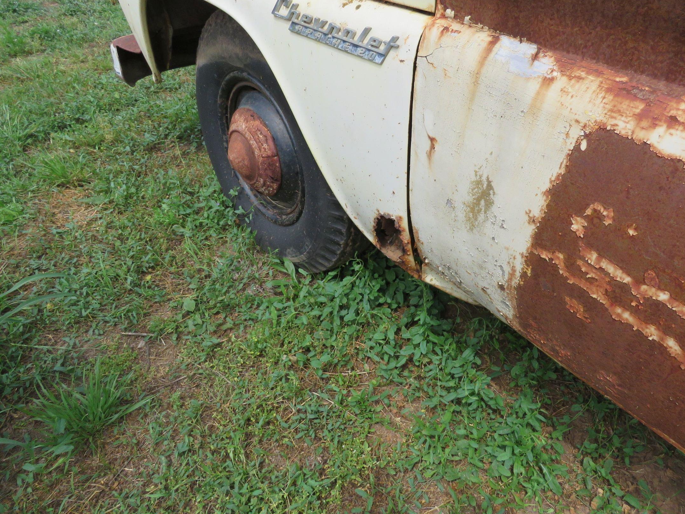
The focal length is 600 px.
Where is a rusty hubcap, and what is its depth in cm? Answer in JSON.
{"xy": [253, 152], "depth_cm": 180.3}
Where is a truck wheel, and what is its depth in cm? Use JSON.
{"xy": [265, 154], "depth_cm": 179.7}
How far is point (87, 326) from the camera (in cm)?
191.8
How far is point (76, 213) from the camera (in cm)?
235.4
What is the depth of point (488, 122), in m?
1.116
